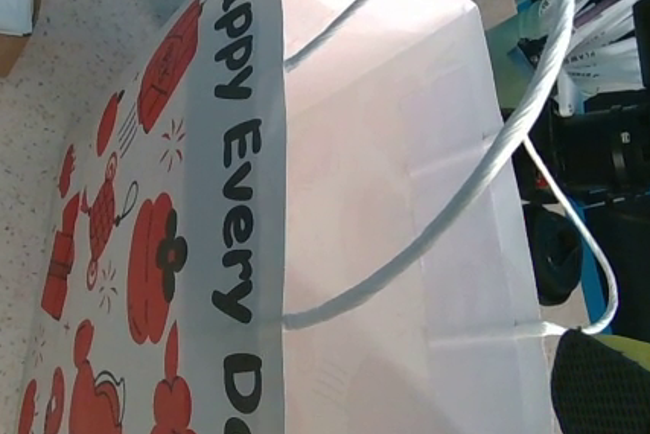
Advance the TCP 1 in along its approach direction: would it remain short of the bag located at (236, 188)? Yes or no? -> Yes
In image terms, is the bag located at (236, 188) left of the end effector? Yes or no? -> Yes
